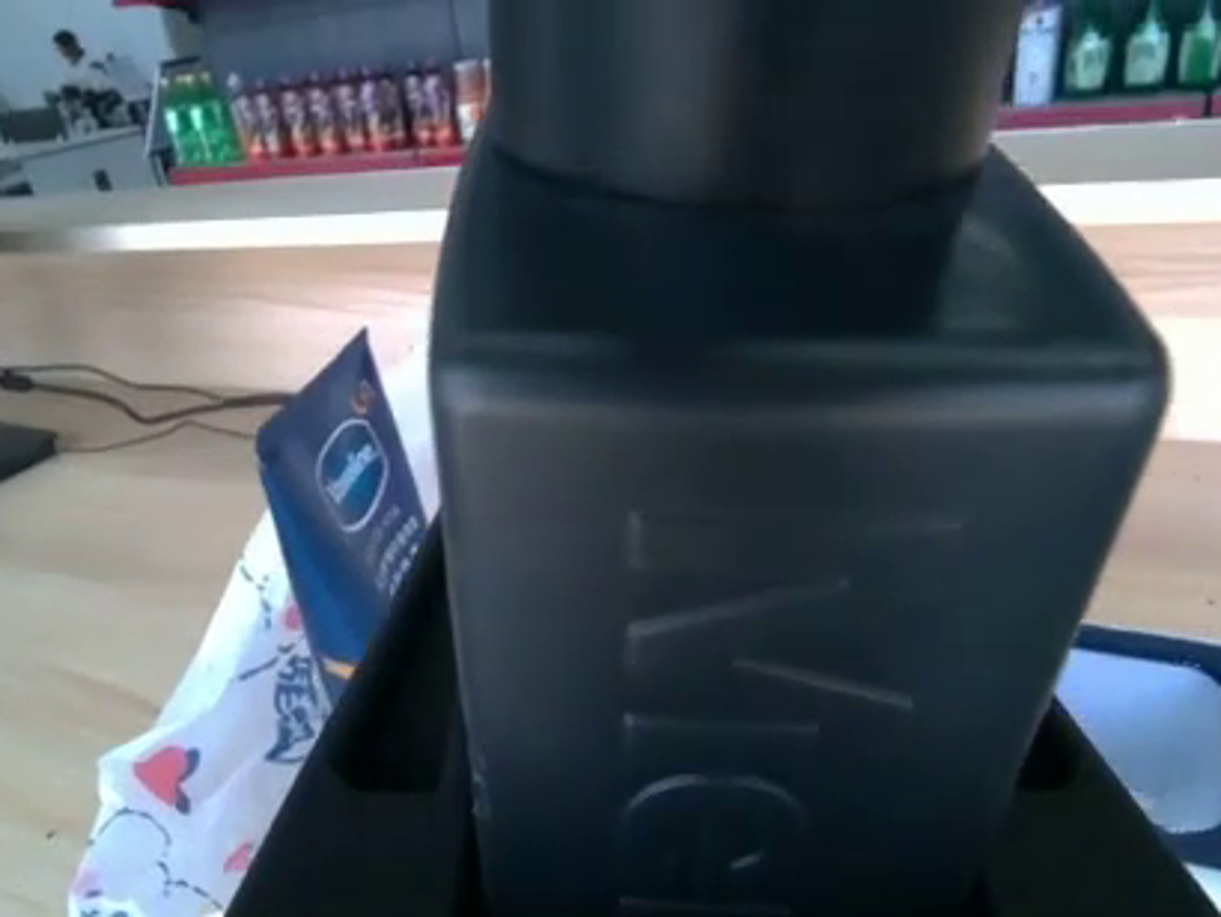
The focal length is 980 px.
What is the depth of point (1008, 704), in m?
0.06
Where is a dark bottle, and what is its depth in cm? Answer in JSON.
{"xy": [799, 361], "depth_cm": 4.8}
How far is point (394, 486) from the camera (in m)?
0.32
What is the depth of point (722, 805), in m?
0.07
